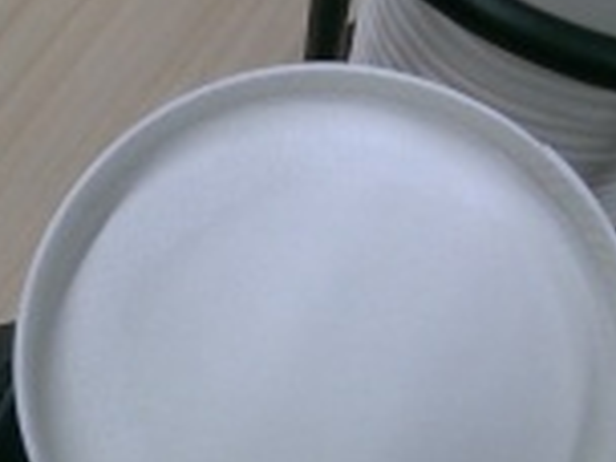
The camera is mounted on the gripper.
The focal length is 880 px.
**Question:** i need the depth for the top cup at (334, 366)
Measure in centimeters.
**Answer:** 7.7

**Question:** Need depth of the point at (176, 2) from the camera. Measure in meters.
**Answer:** 0.271

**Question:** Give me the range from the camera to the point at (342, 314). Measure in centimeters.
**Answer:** 7.8

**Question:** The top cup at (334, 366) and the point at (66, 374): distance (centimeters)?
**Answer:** 2.3

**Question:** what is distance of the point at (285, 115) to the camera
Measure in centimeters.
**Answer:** 8.4

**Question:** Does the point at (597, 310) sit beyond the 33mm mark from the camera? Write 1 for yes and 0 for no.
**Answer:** 1

